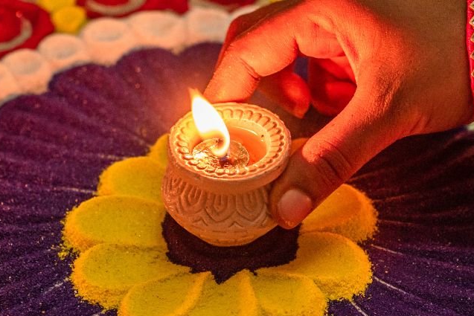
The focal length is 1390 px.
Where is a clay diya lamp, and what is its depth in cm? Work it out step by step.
Position in the image: (224, 169)
Endpoints: (210, 243), (239, 103)
Size in the image = sqrt((239 - 210)^2 + (243 - 103)^2) = 143 px
True size ≈ 5.8 cm
Distance from the camera = focal length * true size / size in the image = 1390 * 5.8 / 143 = 56.4 cm
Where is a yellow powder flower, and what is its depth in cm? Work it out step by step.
Position in the image: (192, 294)
Endpoints: (66, 244), (369, 281)
Size in the image = sqrt((369 - 66)^2 + (281 - 244)^2) = 305 px
True size ≈ 13.0 cm
Distance from the camera = focal length * true size / size in the image = 1390 * 13.0 / 305 = 59.2 cm
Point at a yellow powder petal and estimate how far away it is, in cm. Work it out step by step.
Position in the image: (118, 271)
Endpoints: (71, 280), (188, 269)
Size in the image = sqrt((188 - 71)^2 + (280 - 269)^2) = 118 px
True size ≈ 5.0 cm
Distance from the camera = focal length * true size / size in the image = 1390 * 5.0 / 118 = 58.9 cm
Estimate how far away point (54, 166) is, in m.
0.63
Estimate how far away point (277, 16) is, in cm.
59.7
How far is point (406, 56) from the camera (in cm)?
57.1
